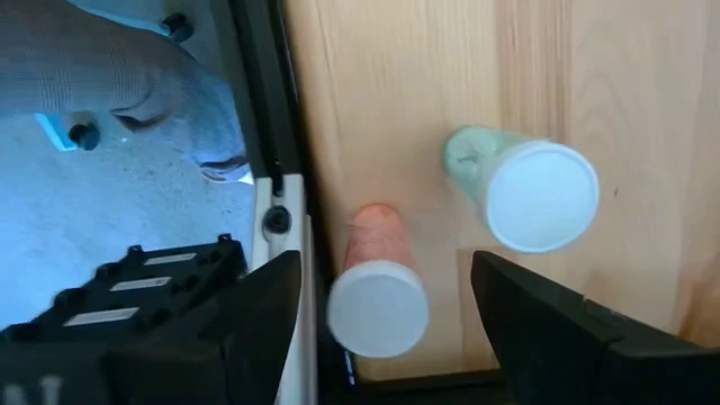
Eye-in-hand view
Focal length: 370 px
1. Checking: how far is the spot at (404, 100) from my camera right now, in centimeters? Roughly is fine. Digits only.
14
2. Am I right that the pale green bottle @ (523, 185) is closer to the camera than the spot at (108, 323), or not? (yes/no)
Yes
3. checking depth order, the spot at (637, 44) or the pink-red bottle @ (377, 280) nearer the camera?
pink-red bottle @ (377, 280)
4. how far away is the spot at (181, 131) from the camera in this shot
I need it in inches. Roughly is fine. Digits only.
23
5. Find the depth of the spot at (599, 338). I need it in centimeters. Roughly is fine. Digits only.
6
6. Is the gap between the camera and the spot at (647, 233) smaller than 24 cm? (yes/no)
Yes
